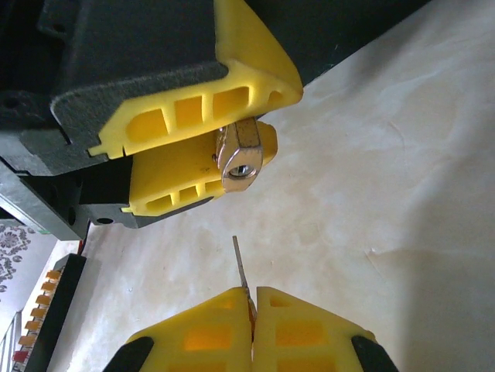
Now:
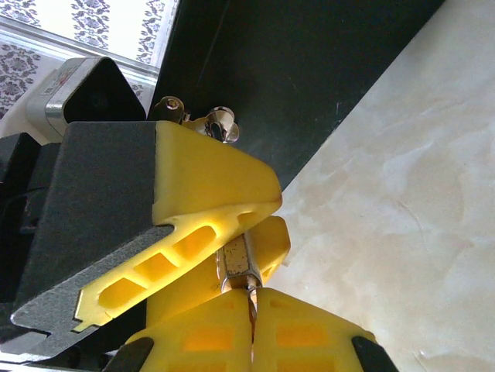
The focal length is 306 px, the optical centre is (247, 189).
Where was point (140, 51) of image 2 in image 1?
out of view
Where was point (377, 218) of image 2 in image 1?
[361, 137]
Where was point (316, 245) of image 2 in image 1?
[289, 161]
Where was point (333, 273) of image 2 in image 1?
[300, 186]
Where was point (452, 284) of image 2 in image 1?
[421, 190]
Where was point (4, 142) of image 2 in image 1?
out of view
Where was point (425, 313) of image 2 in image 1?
[386, 216]
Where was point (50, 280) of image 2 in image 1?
moved
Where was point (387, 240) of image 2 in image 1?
[366, 155]
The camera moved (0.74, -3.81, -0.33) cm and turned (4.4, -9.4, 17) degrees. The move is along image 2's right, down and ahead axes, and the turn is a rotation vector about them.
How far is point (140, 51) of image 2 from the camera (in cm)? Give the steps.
Same point in image 1: out of view, so can't triangulate
Depth by eye: about 70.3 cm
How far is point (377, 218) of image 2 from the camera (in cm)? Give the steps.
Same point in image 1: (361, 137)
Lens distortion: small
Corrected for the turn = (361, 137) rotated by (-4.4, 9.4, -17) degrees = (401, 117)
Parallax in y = 117 - 218 = -101 px
Pixels from centre = 117 - 189 = -72 px
Depth = (focal length * move down - pixels from centre * move ahead) / parallax = (306 * (-3.81) - (-72) * (-0.33)) / (-101) = (-1165.86 - 23.76) / (-101) = -1189.62 / (-101) = 11.8 cm
